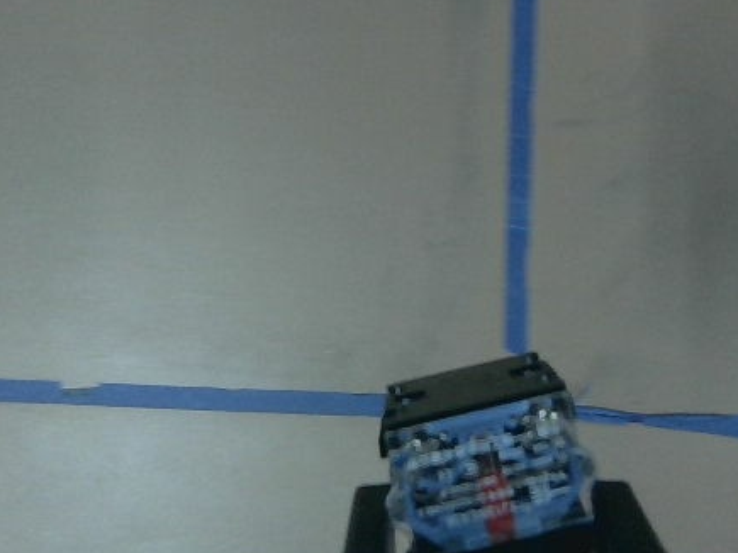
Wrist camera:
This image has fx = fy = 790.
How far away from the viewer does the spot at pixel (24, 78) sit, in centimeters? 32.5
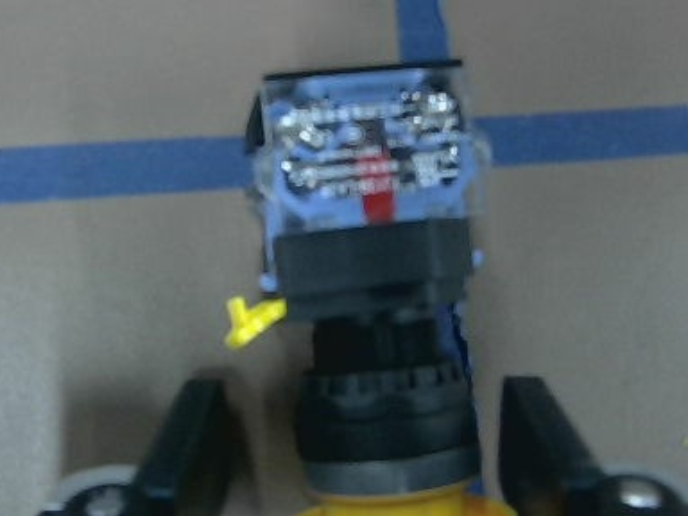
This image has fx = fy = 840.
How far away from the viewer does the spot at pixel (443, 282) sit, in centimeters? 13.1
